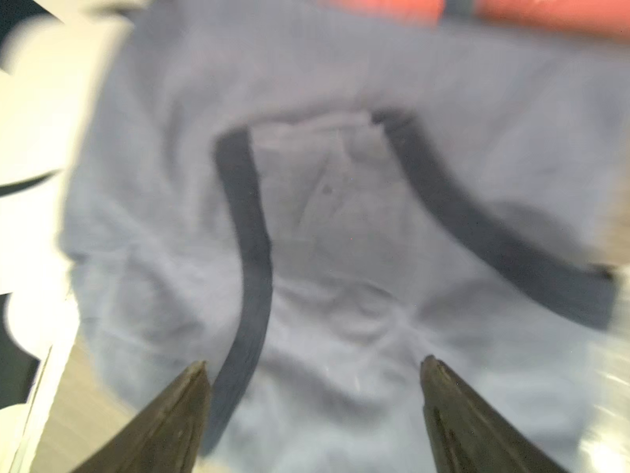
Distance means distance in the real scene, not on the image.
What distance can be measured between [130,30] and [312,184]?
15.0 cm

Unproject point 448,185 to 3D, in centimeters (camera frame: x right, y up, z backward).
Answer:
(6.7, 2.4, -13.5)

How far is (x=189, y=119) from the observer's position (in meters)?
0.149

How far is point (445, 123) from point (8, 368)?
0.391 meters

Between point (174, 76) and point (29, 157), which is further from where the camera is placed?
point (29, 157)

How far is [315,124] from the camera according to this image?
0.467 ft

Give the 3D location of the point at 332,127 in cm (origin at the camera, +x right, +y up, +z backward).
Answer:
(0.9, 5.5, -14.1)

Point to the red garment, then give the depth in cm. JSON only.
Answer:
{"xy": [540, 16], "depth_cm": 12.6}

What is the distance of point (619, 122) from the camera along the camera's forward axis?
4.80 inches

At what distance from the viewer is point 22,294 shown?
0.214 meters

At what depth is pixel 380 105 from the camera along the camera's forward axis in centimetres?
13.8

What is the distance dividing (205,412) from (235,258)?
7.4cm

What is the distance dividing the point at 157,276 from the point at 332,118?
0.434 feet

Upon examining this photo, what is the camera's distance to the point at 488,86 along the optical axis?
0.130 m

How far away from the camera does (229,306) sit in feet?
0.497

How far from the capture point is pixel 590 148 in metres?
0.123

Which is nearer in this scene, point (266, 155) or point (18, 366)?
point (266, 155)

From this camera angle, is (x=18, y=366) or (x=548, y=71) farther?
(x=18, y=366)
